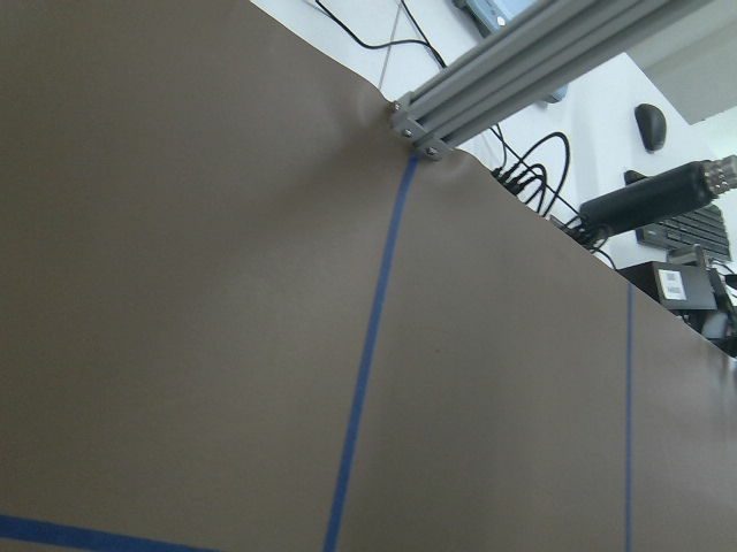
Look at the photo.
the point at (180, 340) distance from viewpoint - 34 cm
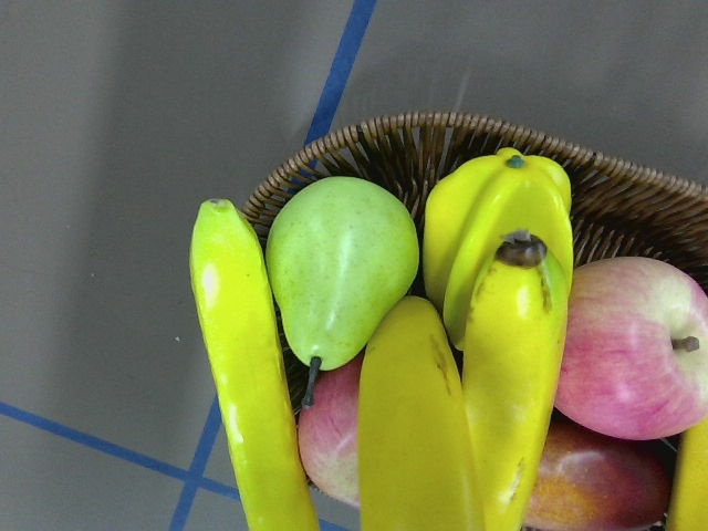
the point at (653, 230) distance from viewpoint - 25 cm
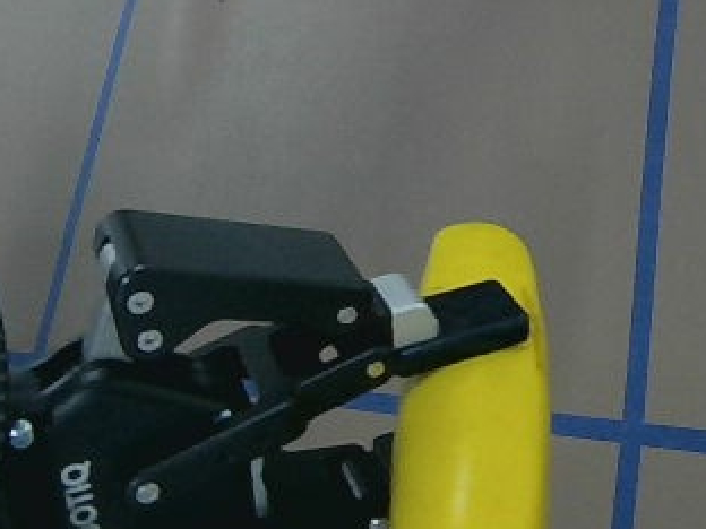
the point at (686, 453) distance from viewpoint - 45 cm
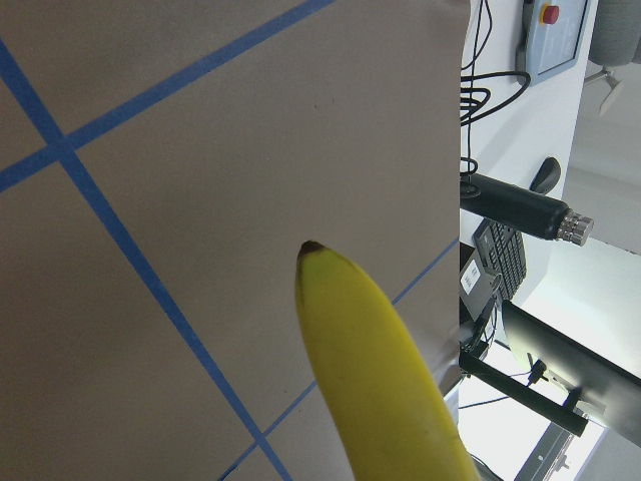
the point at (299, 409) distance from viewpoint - 56 cm
